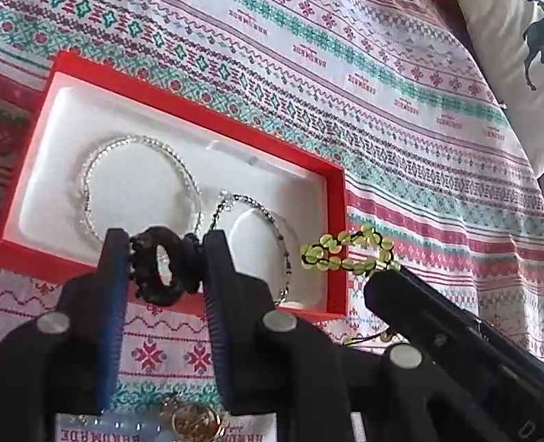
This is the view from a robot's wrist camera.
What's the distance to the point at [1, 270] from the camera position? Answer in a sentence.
I'd estimate 16.5 centimeters.
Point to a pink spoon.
I can't find the pink spoon in this picture.
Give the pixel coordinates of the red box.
[46, 126]
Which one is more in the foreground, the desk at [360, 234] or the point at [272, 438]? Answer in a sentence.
I can't find the desk in this picture.
